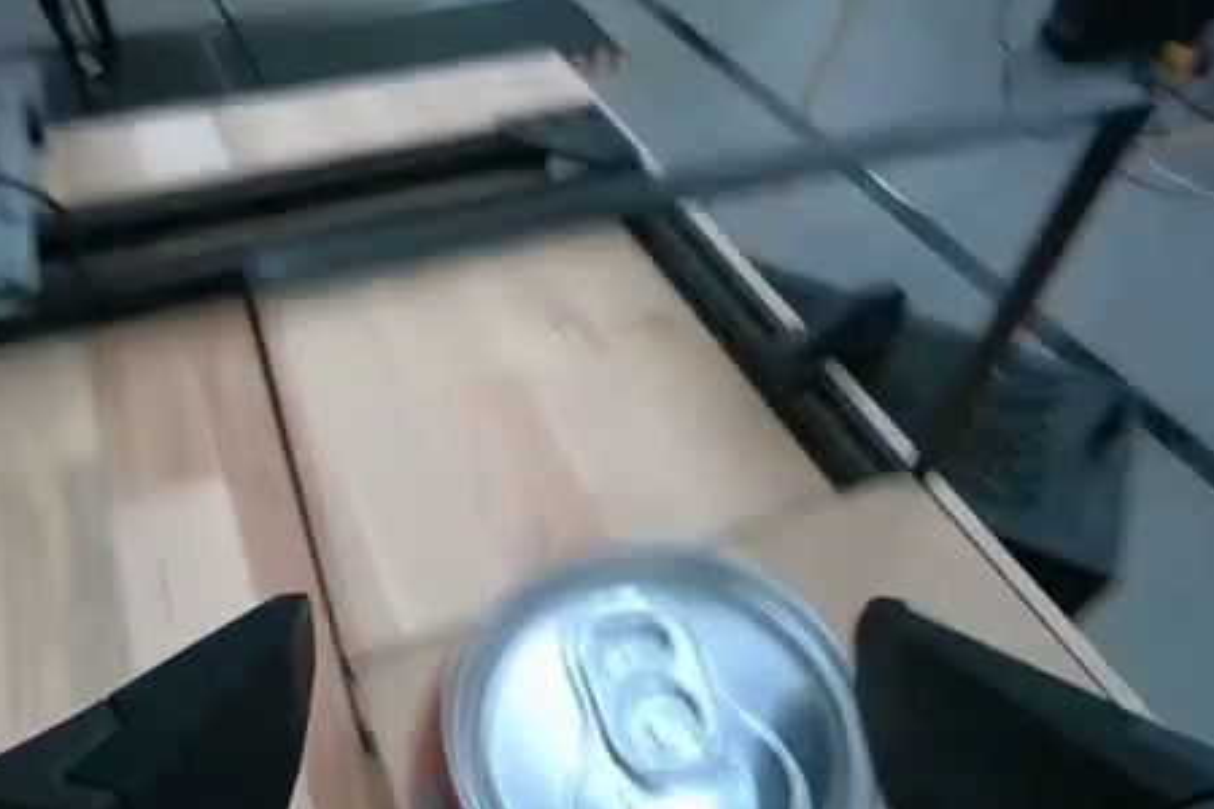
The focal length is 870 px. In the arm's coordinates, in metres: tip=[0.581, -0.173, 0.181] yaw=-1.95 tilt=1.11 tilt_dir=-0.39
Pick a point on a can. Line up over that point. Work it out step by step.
Can: pixel (651, 726)
Spot straight below the gripper: (583, 705)
Offset right in the picture ≈ 0.009 m
Offset up in the picture ≈ -0.004 m
Picture right, in the arm's axes = (cos(yaw), sin(yaw)) = (cos(-1.95), sin(-1.95)) = (-0.370, -0.929)
Picture up, in the arm's axes = (-sin(yaw), cos(yaw)) = (0.929, -0.370)
Move = offset right × picture right + offset up × picture up = 0.009 × (-0.370, -0.929) + (-0.004) × (0.929, -0.370) = (-0.007, -0.007) m
Target = tip + move = (0.581, -0.173) + (-0.007, -0.007) = (0.574, -0.180) m
Distance to move = √((-0.007)² + (-0.007)²) = 0.010 m
Lined up already (within 0.02 m)? 0.010 < 0.02, so yes
